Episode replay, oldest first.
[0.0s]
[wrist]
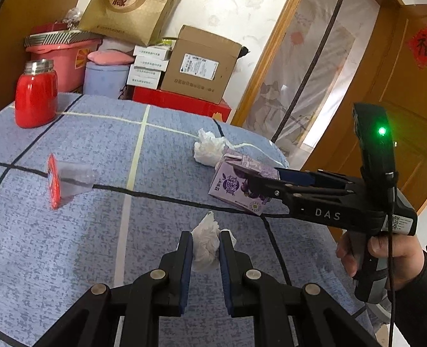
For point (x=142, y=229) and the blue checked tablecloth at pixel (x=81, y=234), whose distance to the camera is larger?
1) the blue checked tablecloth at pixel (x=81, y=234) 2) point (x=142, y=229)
2)
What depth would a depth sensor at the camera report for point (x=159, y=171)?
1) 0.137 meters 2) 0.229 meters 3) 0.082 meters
2)
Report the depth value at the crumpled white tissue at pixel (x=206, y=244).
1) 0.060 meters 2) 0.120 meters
2)
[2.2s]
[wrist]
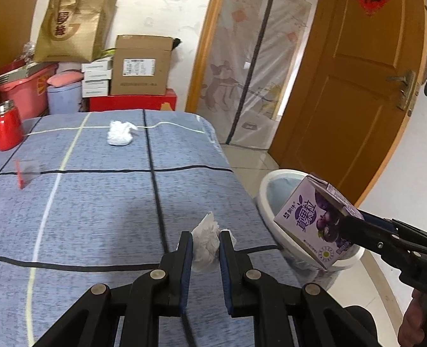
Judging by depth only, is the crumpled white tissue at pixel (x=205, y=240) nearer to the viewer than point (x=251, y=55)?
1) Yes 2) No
1)
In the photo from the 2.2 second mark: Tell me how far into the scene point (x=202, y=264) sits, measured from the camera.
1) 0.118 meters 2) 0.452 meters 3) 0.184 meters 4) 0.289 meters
1)
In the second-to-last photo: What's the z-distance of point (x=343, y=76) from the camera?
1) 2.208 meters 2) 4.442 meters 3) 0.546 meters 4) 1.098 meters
4)
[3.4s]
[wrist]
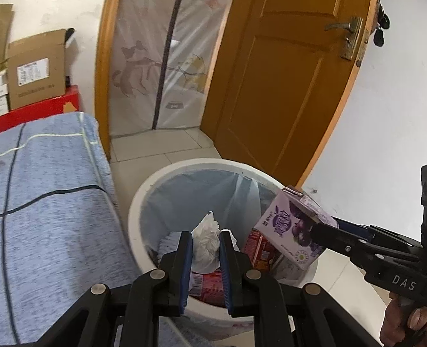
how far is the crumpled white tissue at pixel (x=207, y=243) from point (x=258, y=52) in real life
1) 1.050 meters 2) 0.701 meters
1)
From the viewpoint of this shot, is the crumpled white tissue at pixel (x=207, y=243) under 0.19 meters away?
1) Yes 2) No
1)
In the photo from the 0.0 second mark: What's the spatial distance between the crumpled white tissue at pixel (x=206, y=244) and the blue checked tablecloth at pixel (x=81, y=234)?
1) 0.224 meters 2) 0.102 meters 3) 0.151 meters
2)
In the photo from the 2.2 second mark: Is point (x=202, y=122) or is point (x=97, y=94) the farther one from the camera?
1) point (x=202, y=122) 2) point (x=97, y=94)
2)
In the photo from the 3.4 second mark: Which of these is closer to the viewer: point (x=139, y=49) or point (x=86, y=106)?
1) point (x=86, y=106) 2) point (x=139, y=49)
1)
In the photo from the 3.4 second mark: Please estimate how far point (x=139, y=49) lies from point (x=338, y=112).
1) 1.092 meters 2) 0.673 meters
1)
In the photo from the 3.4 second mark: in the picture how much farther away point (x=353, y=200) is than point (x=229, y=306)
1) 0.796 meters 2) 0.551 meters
1)
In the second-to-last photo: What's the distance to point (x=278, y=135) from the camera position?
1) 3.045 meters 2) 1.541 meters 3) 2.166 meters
2)
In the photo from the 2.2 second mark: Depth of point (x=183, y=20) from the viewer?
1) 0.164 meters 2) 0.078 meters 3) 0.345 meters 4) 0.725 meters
4)
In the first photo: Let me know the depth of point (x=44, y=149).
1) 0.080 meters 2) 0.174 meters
2)
